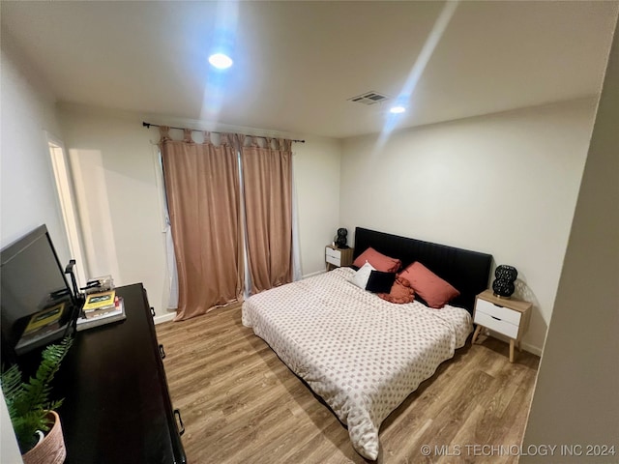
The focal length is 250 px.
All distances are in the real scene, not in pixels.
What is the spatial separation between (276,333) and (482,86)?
100 inches

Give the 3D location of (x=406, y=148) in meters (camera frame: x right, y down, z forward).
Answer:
(1.27, -1.09, 3.29)

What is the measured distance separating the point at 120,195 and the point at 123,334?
1.77 meters

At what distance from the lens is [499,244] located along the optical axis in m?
2.60

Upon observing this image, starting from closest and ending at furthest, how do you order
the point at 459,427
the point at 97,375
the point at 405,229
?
the point at 97,375
the point at 459,427
the point at 405,229

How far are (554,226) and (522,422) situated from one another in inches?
64.0

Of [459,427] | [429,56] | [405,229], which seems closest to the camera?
[429,56]

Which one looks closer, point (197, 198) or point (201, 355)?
point (201, 355)

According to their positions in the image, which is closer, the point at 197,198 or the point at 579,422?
the point at 579,422

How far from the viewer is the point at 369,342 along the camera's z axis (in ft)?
6.84

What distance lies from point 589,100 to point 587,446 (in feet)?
8.68

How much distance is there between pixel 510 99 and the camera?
2066 millimetres

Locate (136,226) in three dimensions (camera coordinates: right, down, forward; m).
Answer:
(-1.88, -0.06, 2.76)

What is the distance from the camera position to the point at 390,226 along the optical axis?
3.63m

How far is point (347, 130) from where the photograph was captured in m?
3.38

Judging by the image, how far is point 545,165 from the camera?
2.27 metres

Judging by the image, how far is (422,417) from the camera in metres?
1.82

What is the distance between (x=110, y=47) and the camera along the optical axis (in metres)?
1.32

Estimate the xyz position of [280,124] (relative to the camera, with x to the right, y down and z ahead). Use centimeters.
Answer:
(-35, -129, 303)

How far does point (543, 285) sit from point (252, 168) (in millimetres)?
3371

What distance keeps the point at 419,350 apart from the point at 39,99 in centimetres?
326

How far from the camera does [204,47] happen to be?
1317 millimetres
